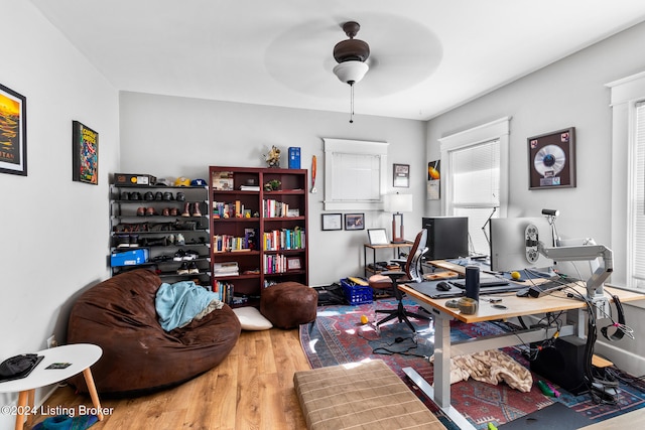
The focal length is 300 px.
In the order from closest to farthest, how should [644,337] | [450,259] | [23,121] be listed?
[23,121] → [644,337] → [450,259]

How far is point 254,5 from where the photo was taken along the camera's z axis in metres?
2.11

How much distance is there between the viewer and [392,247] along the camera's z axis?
4.60 meters

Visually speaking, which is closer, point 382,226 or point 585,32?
point 585,32

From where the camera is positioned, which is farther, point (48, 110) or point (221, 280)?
point (221, 280)

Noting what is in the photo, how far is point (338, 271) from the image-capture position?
4.59m

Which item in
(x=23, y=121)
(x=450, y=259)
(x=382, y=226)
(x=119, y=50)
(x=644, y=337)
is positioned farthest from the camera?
(x=382, y=226)

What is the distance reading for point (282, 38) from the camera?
253 cm

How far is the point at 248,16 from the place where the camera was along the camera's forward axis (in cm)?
224

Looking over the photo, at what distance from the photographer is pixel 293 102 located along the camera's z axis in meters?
4.08

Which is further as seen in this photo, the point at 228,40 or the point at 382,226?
the point at 382,226

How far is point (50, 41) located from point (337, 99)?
281 centimetres

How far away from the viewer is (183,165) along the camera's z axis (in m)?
3.92

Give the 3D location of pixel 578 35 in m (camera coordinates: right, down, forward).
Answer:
(2.13, -1.49, 2.49)

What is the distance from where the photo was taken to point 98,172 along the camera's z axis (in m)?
3.03

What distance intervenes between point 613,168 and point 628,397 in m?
1.72

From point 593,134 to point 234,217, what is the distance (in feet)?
12.5

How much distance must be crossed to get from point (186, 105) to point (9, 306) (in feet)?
9.54

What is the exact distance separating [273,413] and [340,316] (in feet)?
5.77

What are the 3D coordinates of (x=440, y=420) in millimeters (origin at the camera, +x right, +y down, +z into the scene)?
(733, 1272, 1860)

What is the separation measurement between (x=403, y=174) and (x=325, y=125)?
59.9 inches

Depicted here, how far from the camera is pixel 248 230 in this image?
4.07 meters

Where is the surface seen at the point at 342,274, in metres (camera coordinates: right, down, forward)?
(0.30, 0.91, 4.61)
